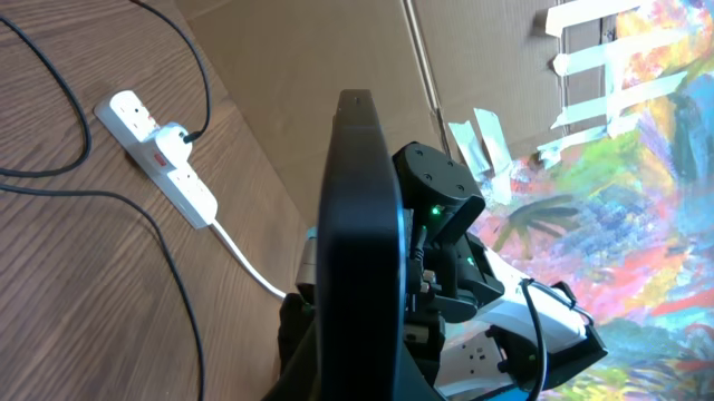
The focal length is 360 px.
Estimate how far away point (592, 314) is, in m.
1.426
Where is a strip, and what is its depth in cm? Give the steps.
Pixel: (608, 105)
Opposite edges: (556, 120), (680, 83)
Apparent size = √((680 - 556)² + (120 - 83)²) = 129 px
Physical size ≈ 30.9 cm
Distance = focal length × physical size / apparent size = 360 × 30.9 / 129 = 86.2 cm
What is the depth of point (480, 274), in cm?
29.8
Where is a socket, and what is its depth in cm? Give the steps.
Pixel: (152, 143)
Opposite edges: (115, 93), (217, 210)
Apparent size = √((217 - 115)² + (210 - 93)²) = 155 px
Physical size ≈ 20.2 cm
Distance = focal length × physical size / apparent size = 360 × 20.2 / 155 = 46.9 cm
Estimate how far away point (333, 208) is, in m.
0.056
